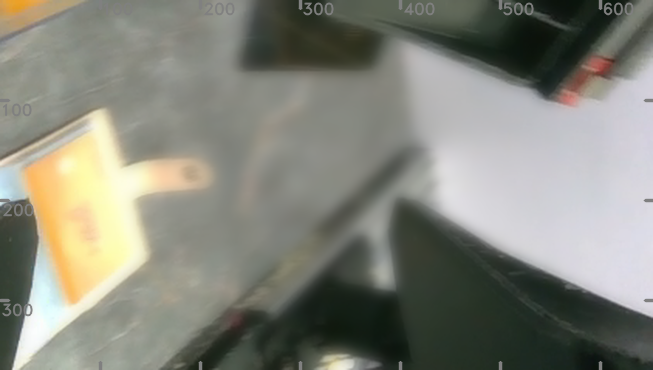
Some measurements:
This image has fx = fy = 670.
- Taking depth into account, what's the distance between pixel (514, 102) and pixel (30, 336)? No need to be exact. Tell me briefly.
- Straight-line distance, pixel (514, 102) to pixel (30, 336): 0.60 metres.
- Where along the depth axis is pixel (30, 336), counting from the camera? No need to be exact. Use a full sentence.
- Pixel (30, 336) has a depth from the camera of 0.34 metres.
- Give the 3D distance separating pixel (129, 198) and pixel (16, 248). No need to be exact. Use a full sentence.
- In the real scene, pixel (129, 198) and pixel (16, 248) are separated by 0.28 metres, point to point.
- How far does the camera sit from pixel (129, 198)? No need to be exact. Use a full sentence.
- In camera coordinates, pixel (129, 198) has a depth of 0.40 metres.
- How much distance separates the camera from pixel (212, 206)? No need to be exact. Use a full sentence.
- From the lens, pixel (212, 206) is about 0.48 metres away.
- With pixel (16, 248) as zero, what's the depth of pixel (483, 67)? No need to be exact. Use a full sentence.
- Along the optical axis, pixel (483, 67) lies beyond pixel (16, 248) by 0.11 metres.
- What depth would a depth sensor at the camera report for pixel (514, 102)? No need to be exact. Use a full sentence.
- In this image, the depth of pixel (514, 102) is roughly 0.79 metres.
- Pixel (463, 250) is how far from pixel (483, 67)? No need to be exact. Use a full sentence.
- The actual distance between pixel (483, 67) and pixel (463, 250) is close to 0.13 metres.
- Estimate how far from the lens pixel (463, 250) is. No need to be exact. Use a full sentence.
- The depth of pixel (463, 250) is 0.12 metres.
